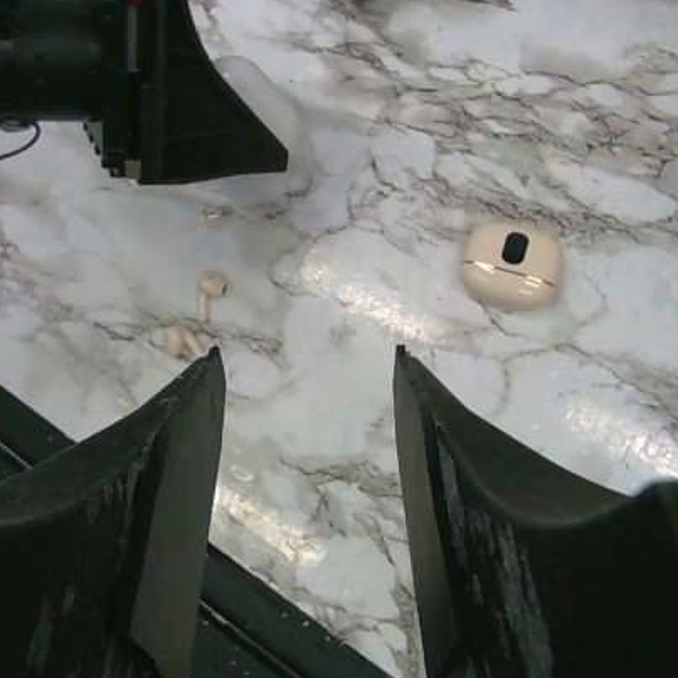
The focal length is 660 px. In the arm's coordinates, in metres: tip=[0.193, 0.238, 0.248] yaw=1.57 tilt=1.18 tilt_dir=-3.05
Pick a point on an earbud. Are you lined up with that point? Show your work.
Earbud: at (212, 283)
Spot straight below the gripper: (409, 443)
Error right in the image: about -0.116 m
Error up in the image: about 0.098 m
Image right, in the arm's axes = (cos(yaw), sin(yaw)) = (cos(1.57), sin(1.57)) = (0.001, 1.000)
Image up, in the arm's axes = (-sin(yaw), cos(yaw)) = (-1.000, 0.001)
Move = error right * image right + error up * image up = -0.116 * (0.001, 1.000) + 0.098 * (-1.000, 0.001) = (-0.098, -0.116) m
New position = tip + move = (0.193, 0.238) + (-0.098, -0.116) = (0.095, 0.122) m
Length of the move = sqrt((-0.098)^2 + (-0.116)^2) = 0.152 m
Lined up (within 0.02 m)? 0.152 >= 0.02, so no
